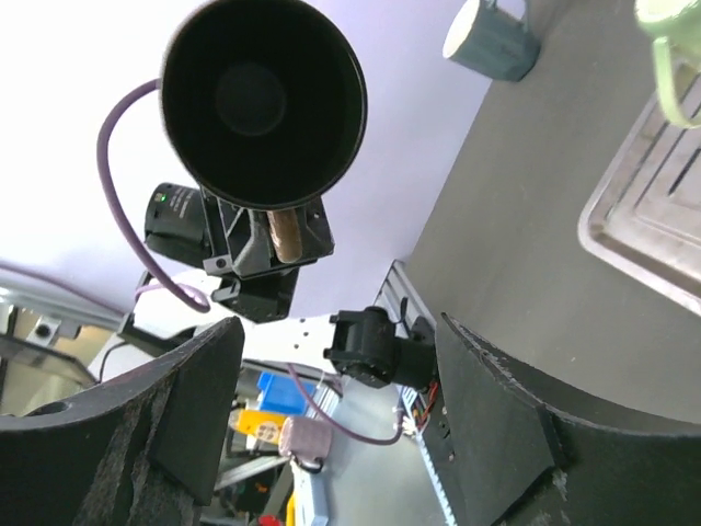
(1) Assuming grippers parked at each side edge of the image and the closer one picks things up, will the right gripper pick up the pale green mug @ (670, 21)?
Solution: Yes.
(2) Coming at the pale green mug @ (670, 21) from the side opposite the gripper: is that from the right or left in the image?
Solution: Right.
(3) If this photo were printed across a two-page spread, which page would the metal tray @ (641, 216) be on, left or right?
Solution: Right.
